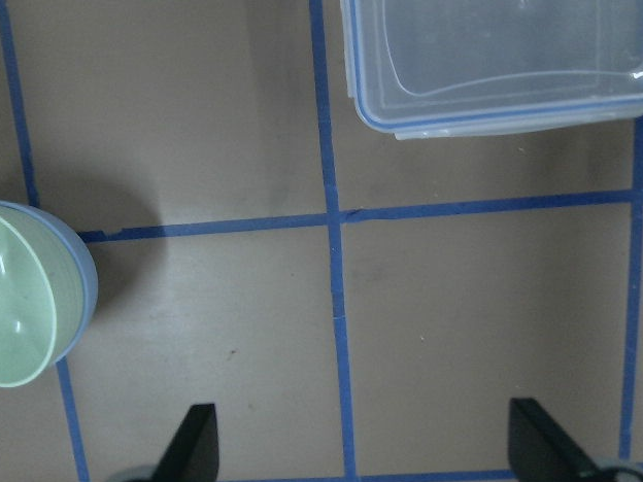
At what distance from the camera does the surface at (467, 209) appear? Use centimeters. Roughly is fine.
38
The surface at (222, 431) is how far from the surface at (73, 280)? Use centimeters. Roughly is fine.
19
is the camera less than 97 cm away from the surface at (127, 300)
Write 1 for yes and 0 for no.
1
